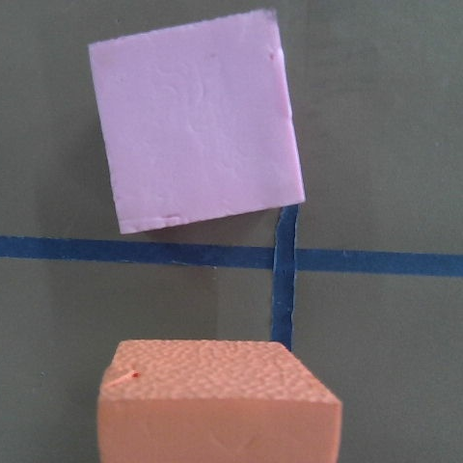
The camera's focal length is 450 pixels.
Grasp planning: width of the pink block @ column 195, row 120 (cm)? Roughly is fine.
Approximately 5cm
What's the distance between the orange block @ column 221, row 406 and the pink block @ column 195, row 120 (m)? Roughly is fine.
Approximately 0.08m
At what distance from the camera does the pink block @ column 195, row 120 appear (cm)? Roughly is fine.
Approximately 13cm
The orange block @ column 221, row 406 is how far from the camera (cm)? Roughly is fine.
Approximately 9cm
